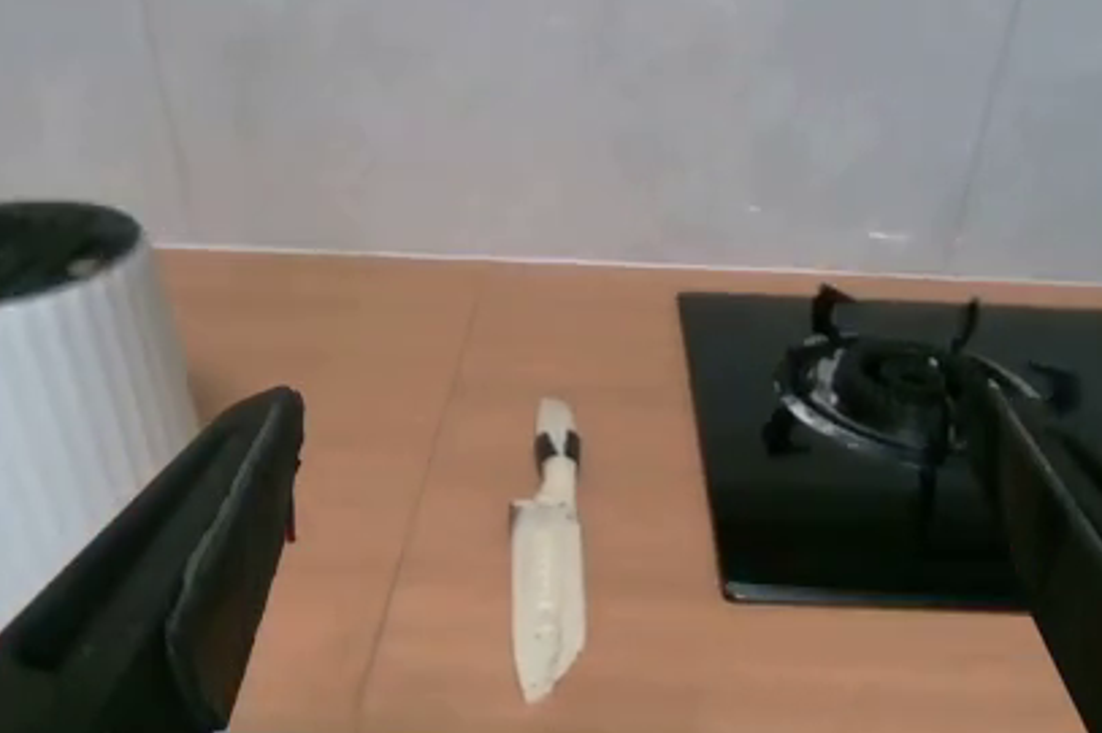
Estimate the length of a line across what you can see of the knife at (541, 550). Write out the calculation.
Physical size ≈ 4.0 cm
Opposite edges: (513, 550), (580, 550)
Size in pixels = 580 - 513 = 67 px
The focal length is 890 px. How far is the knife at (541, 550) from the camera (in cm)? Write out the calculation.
Depth = focal length * physical size / size in pixels = 890 * 4.0 / 67 = 53.1 cm
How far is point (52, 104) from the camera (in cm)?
86.3
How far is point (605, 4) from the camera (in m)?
0.797
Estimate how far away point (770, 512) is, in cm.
58.7
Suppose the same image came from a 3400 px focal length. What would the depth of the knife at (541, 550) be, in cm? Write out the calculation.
Depth = focal length * physical size / size in pixels = 3400 * 4.0 / 67 = 203.0 cm
